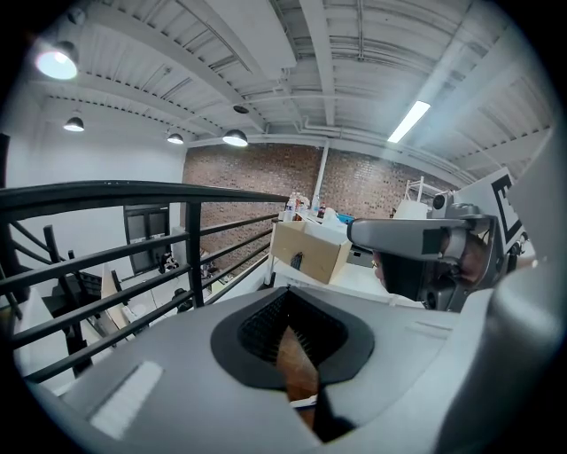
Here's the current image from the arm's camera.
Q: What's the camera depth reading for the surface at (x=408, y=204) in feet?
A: It's 1.7 ft away.
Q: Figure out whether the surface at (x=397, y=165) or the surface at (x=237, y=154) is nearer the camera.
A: The surface at (x=397, y=165) is nearer.
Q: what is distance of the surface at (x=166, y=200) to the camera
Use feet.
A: It's 1.4 ft away.
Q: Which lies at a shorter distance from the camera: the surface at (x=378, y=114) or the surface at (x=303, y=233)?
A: Should be the surface at (x=303, y=233).
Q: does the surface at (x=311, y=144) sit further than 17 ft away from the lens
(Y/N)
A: N
